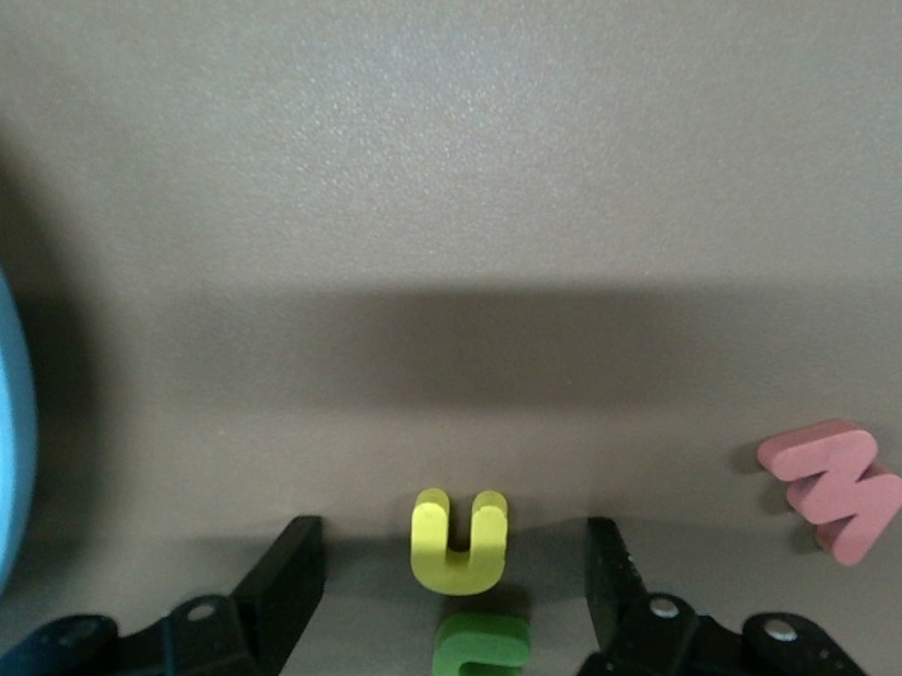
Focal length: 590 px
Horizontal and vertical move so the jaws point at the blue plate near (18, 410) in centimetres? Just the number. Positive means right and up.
[-8.2, 4.9]
